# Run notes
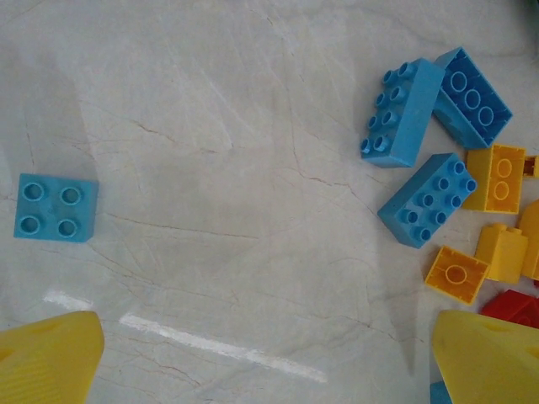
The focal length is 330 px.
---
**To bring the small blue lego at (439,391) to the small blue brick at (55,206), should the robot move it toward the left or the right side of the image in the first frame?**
left

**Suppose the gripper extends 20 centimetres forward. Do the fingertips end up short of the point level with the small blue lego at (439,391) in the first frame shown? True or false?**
false

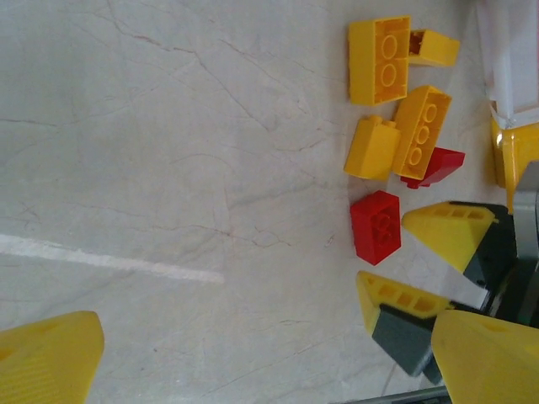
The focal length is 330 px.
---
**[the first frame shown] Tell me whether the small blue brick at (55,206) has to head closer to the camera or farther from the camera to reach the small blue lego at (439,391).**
farther

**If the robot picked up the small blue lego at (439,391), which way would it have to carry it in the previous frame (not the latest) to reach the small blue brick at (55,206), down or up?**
up

